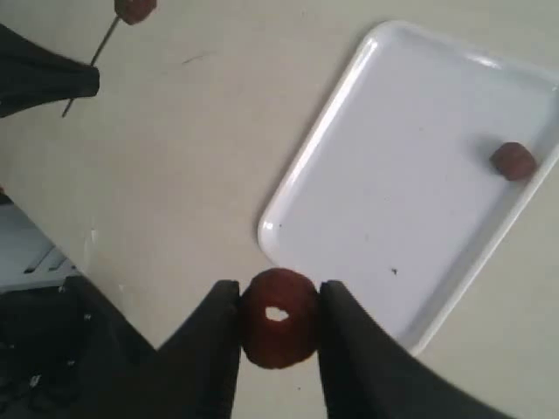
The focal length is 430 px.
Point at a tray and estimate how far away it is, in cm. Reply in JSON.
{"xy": [390, 204], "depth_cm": 38.5}
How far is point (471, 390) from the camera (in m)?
0.330
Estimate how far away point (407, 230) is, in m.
0.374
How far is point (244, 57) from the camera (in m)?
0.513
